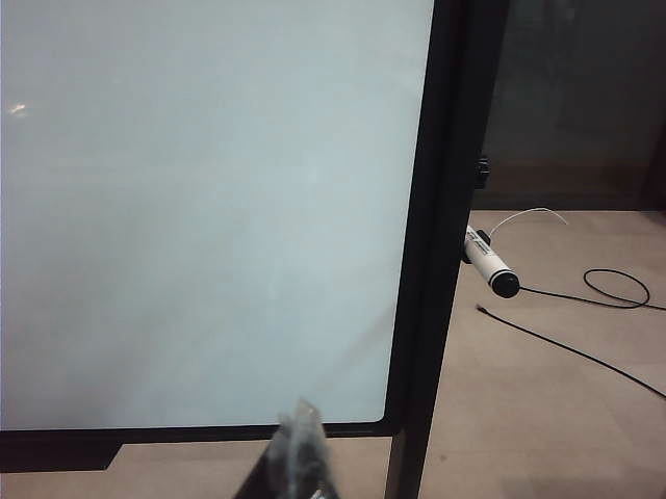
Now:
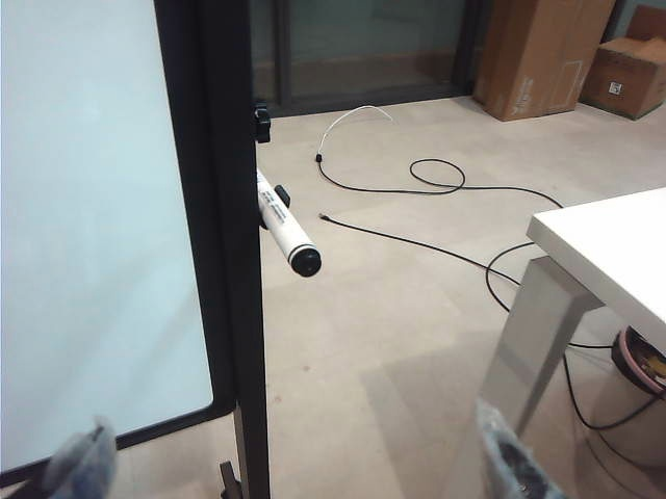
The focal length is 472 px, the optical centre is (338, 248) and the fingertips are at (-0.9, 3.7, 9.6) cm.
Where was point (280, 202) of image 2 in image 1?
[482, 240]
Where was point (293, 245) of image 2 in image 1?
[495, 269]
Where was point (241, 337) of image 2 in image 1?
[422, 358]
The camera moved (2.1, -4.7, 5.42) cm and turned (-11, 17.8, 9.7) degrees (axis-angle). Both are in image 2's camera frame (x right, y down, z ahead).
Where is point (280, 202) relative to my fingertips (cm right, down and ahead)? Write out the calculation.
Match in image 1: (482, 240)
Lens distortion: small
Corrected for the turn = (482, 240) rotated by (11, -17.8, -9.7) degrees = (322, 138)
Disparity in y = 138 − 202 = -64 px
Pixels from centre = 138 − 248 = -110 px
Depth = (focal length × move down − pixels from centre × move ahead) / disparity = (472 × (-4.7) − (-110) × 5.42) / (-64) = (-2218.4 − (-596.2)) / (-64) = -1622.2 / (-64) = 25.3 cm
Right of the camera = (x − centre x) × depth / focal length = (280 − 338) × 25.3 / 472 = -3.1 cm
Down from the camera = (y − centre y) × depth / focal length = (202 − 248) × 25.3 / 472 = -2.5 cm
From the fingertips = (right, down, depth) − fingertips = (-3.1, -2.5, 25.3) − (-0.9, 3.7, 9.6) = (-2.2, -6.2, 15.7) cm
If I closed now, would that point be between the fingertips? no
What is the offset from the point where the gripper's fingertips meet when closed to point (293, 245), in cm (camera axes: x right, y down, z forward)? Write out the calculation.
Match in image 1: (495, 269)
Lens distortion: small
Corrected for the turn = (495, 269) rotated by (11, -17.8, -9.7) degrees = (338, 165)
Disparity in y = 165 − 245 = -80 px
Pixels from centre = 165 − 248 = -83 px
Depth = (focal length × move down − pixels from centre × move ahead) / disparity = (472 × (-4.7) − (-83) × 5.42) / (-80) = (-2218.4 − (-449.86)) / (-80) = -1768.54 / (-80) = 22.1 cm
Right of the camera = (x − centre x) × depth / focal length = (293 − 338) × 22.1 / 472 = -2.1 cm
Down from the camera = (y − centre y) × depth / focal length = (245 − 248) × 22.1 / 472 = -0.1 cm
From the fingertips = (right, down, depth) − fingertips = (-2.1, -0.1, 22.1) − (-0.9, 3.7, 9.6) = (-1.2, -3.8, 12.5) cm
If I closed now, would that point be between the fingertips? no
